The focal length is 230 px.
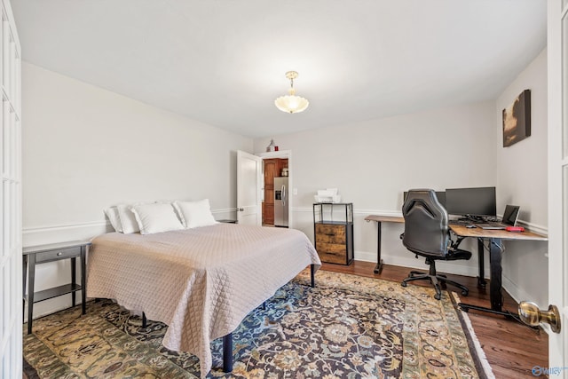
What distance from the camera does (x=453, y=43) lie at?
191 centimetres

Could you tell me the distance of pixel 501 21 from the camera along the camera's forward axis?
1.68 m

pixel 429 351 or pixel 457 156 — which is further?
pixel 457 156

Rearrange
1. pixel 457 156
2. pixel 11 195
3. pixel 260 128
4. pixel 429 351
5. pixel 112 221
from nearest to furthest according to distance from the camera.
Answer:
pixel 11 195
pixel 429 351
pixel 112 221
pixel 457 156
pixel 260 128

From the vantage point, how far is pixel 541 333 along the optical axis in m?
1.88

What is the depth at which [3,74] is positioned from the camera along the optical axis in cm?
89

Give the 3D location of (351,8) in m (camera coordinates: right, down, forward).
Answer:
(0.45, -1.20, 1.55)

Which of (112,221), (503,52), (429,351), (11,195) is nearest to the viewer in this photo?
(11,195)

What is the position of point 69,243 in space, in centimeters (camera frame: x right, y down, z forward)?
(-207, 52, 226)

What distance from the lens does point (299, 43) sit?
1897mm

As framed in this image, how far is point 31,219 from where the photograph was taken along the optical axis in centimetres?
220

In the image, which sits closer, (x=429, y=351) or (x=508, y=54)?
(x=429, y=351)

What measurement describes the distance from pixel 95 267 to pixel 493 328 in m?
3.62

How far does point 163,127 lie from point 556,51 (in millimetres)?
3747

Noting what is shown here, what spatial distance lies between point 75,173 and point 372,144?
13.3ft

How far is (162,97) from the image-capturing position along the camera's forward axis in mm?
2961

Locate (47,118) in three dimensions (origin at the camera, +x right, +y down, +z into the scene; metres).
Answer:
(-2.35, -0.71, 2.32)

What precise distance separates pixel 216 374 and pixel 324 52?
255cm

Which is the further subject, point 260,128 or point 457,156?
point 260,128

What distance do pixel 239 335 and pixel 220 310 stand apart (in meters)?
0.56

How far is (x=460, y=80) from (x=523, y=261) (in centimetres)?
200

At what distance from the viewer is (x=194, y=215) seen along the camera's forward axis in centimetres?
317

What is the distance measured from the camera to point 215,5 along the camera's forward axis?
154 cm
